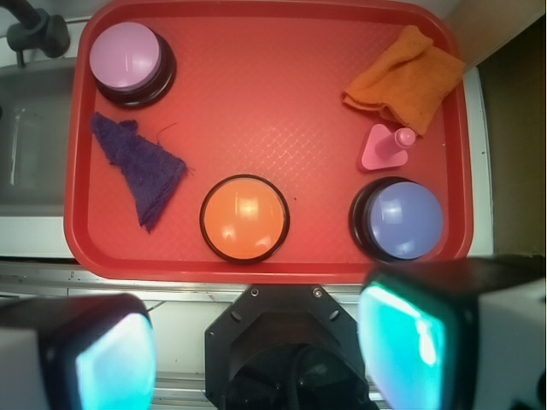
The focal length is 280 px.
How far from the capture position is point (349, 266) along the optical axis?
28.5 cm

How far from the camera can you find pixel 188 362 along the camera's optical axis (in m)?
0.284

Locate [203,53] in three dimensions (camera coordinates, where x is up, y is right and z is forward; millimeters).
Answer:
(168, -60, 297)

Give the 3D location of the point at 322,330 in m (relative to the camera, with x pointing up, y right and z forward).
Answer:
(-0.110, 0.057, 0.252)

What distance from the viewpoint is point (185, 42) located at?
0.974 feet

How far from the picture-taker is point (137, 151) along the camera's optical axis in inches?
11.19

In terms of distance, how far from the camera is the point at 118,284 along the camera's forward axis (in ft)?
0.937

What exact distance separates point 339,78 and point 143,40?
0.205 m

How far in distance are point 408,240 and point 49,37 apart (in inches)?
16.27

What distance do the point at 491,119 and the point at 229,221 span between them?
1.047ft

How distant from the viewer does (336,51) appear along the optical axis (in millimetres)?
300

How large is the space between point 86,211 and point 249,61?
0.764 ft

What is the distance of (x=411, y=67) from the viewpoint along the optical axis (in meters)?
0.272

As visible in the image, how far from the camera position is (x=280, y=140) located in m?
0.294

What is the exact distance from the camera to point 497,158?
0.295m

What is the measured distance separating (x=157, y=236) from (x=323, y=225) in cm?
17.1

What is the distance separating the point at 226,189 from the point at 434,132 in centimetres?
23.4

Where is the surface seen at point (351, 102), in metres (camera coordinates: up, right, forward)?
(0.111, 0.096, 0.289)
